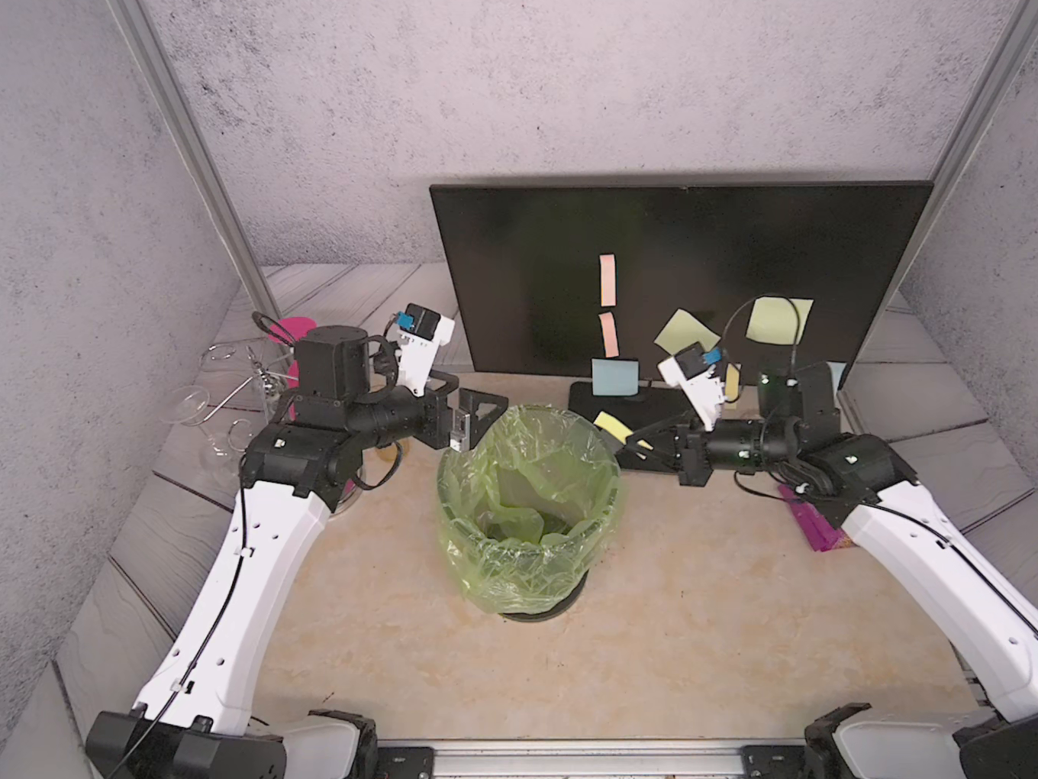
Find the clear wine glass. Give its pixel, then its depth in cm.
(190, 403), 80.3 cm
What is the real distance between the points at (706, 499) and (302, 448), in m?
0.75
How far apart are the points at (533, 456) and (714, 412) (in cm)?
28.7
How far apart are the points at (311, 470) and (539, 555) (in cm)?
29.0
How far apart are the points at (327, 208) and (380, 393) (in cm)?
55.2
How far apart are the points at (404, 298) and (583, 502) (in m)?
0.56
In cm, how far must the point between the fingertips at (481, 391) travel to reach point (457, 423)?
9.7
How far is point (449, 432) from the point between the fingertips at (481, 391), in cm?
9.7
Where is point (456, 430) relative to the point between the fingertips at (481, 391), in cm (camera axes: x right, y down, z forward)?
-1.9, 4.4, -8.4
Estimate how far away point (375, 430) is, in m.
0.58
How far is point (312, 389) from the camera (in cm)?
52.4
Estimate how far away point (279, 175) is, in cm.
95.1
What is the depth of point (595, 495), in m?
0.79
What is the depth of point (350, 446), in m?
0.52
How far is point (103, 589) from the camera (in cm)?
71.8
